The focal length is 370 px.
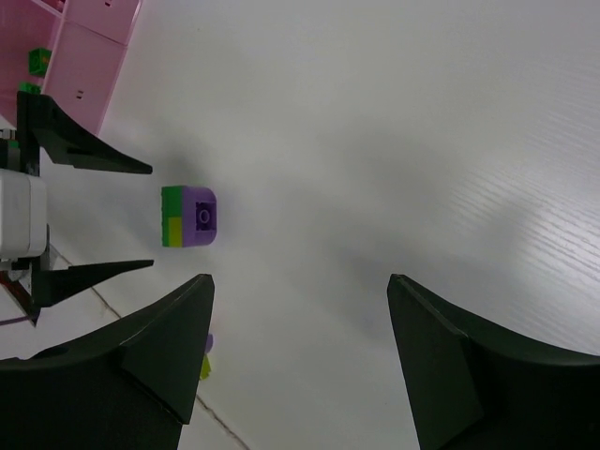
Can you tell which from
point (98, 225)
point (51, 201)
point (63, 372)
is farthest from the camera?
point (51, 201)

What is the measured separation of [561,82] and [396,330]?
8.68 inches

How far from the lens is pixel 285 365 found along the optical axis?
13.93 inches

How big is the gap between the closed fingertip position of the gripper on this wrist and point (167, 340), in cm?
6.2

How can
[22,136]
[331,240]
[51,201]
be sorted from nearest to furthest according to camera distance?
[22,136] < [331,240] < [51,201]

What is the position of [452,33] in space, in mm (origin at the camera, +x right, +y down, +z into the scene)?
(110, -149, 276)

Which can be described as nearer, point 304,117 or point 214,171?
point 304,117

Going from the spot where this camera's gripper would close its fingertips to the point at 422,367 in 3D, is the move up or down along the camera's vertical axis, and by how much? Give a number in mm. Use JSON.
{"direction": "down", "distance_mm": 20}

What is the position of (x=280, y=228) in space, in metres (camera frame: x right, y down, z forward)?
(-0.025, -0.001, 0.352)

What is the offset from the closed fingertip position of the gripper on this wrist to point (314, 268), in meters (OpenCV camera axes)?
(0.010, 0.014, 0.187)

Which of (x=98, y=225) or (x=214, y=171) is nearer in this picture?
(x=214, y=171)

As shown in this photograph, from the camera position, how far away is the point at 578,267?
24.2cm

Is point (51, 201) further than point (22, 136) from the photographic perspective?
Yes

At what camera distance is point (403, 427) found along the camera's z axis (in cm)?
30.1

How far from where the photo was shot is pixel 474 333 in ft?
0.28

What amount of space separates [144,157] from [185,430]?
1.053ft

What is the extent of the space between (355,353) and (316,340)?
1.52 inches

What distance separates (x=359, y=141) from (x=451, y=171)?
79 millimetres

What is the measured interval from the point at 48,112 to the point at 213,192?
0.581 feet

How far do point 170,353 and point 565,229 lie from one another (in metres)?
0.26

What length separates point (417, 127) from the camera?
29.0cm

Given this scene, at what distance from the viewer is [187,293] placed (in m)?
0.12

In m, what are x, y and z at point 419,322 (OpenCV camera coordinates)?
(0.034, 0.028, 0.110)

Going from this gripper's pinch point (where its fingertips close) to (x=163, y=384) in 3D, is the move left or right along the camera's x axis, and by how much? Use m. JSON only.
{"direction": "left", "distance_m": 0.035}

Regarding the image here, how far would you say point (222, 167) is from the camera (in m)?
0.38

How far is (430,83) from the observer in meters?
0.28

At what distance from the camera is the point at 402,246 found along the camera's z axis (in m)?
0.30
